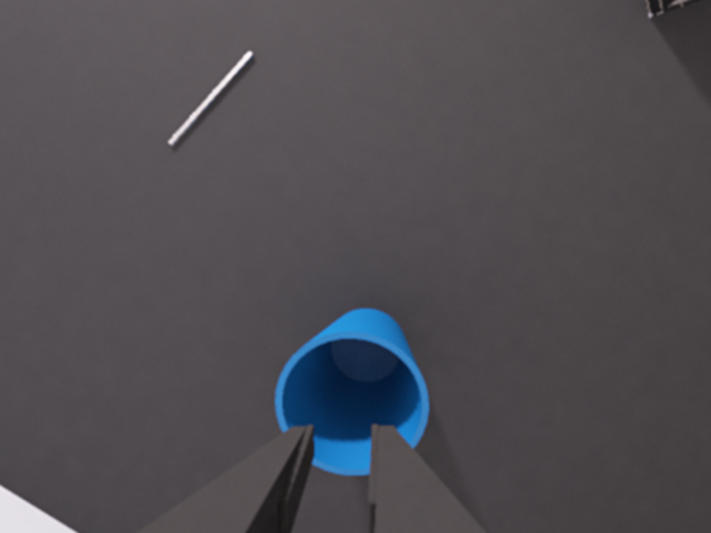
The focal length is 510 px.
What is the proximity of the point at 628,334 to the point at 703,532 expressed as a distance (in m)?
0.143

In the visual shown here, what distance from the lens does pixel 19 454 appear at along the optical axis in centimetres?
34.4

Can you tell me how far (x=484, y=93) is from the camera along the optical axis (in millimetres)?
282

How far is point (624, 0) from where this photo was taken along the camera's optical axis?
0.880 ft

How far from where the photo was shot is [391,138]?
290 mm

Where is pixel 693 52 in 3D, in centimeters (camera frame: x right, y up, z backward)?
(17.9, 11.2, -26.8)

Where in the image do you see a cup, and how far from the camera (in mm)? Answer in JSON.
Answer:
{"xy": [353, 389], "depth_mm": 298}

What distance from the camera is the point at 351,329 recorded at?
0.742 ft

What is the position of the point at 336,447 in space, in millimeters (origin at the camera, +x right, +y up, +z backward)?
(-9, -88, -243)

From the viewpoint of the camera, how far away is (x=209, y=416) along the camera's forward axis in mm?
327

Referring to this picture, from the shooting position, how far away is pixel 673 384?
0.965 feet

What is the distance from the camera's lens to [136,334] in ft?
1.060
